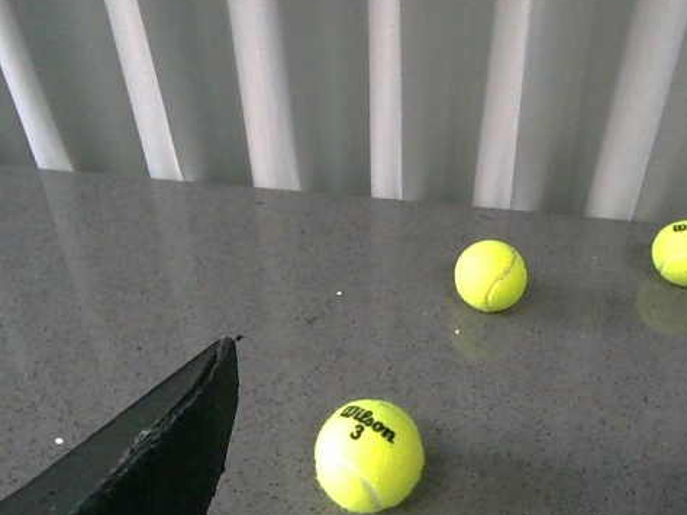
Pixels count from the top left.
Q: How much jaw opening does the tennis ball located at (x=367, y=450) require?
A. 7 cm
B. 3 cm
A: A. 7 cm
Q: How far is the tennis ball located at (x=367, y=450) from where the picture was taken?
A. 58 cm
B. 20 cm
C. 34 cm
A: C. 34 cm
